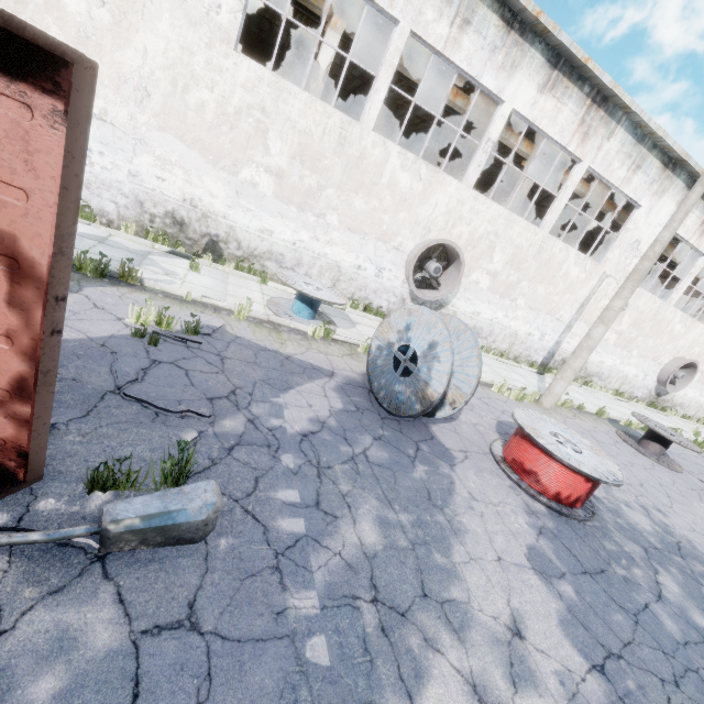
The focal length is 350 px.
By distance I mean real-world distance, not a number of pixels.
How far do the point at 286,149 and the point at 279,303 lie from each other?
4.52m

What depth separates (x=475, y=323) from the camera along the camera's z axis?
15062mm

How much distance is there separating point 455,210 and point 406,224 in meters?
1.91

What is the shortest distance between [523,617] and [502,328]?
43.8ft

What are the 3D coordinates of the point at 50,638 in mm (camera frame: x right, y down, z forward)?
(-1868, 1773, 2178)

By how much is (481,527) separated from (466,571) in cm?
93

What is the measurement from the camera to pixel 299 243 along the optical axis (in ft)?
37.9

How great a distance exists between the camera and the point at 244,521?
344 centimetres

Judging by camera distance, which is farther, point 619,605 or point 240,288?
point 240,288

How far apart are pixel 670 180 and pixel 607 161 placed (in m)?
3.65

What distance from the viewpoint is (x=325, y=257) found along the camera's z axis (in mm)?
11984

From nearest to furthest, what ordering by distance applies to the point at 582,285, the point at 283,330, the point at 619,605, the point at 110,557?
1. the point at 110,557
2. the point at 619,605
3. the point at 283,330
4. the point at 582,285

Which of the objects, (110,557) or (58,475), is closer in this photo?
(110,557)

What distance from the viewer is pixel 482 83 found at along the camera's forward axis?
1085 centimetres

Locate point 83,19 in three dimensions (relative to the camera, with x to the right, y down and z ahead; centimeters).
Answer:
(-610, -755, 799)

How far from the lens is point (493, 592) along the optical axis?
12.8ft

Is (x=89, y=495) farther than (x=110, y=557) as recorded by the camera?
Yes

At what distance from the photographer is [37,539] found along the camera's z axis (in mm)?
2428

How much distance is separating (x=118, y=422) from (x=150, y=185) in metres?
8.50

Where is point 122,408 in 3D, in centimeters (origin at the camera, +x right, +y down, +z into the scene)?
(-267, 66, 410)

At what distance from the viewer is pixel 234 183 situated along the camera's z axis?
404 inches

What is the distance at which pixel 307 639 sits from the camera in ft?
9.02

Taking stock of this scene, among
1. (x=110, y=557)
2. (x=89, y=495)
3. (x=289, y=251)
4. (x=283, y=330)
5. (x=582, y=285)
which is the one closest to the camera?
(x=110, y=557)
